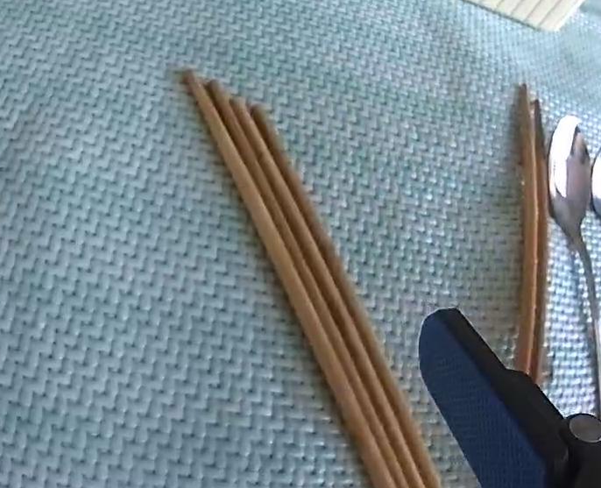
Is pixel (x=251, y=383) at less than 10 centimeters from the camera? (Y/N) N
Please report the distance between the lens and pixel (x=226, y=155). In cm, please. 22.2 centimeters
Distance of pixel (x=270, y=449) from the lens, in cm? 18.4 centimeters
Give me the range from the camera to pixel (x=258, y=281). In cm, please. 21.0 centimeters
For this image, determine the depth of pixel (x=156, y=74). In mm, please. 230 millimeters
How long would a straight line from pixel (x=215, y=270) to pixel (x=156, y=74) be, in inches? 3.8 inches
